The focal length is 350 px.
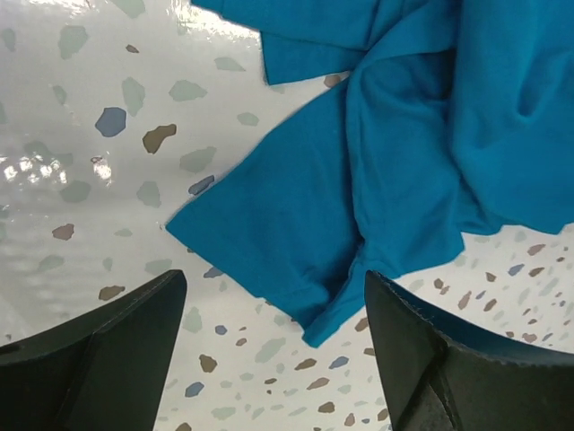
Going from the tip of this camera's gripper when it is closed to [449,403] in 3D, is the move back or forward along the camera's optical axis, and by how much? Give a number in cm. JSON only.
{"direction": "back", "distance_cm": 7.8}

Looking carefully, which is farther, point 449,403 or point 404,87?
point 404,87

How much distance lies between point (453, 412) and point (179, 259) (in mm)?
173

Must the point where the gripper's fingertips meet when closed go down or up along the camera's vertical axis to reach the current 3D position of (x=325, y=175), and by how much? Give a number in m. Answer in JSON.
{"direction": "up", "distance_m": 0.051}

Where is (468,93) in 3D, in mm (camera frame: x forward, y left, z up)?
(168, -85, 60)

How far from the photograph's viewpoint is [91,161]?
0.171 metres

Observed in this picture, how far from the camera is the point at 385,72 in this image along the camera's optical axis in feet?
0.622

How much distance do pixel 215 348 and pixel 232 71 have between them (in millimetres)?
184

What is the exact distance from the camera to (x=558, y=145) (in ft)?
0.786

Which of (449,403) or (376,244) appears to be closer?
(449,403)

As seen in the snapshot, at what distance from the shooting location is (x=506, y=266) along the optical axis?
0.323 meters

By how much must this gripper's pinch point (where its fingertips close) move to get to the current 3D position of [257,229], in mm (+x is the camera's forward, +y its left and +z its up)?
(65, 13, 18)

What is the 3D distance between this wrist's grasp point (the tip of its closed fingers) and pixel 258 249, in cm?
7.1

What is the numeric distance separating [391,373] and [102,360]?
8.2 centimetres

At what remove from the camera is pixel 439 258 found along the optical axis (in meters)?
0.245

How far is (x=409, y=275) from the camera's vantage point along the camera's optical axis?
0.930 ft

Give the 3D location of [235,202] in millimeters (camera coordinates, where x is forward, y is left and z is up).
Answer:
(202, 33, 9)

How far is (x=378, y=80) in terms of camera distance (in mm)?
191

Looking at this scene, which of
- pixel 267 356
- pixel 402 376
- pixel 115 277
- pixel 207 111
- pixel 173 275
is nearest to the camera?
pixel 402 376

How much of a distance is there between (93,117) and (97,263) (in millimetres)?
80

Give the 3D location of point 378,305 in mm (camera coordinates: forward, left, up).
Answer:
(124, -30, -31)

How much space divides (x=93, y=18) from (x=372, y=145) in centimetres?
15.2

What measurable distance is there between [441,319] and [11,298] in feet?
0.699

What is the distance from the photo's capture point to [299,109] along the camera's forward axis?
195 mm

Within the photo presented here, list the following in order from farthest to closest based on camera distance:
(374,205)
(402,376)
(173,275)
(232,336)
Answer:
(232,336)
(374,205)
(173,275)
(402,376)

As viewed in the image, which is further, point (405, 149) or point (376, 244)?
point (376, 244)

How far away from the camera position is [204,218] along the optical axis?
0.200 metres
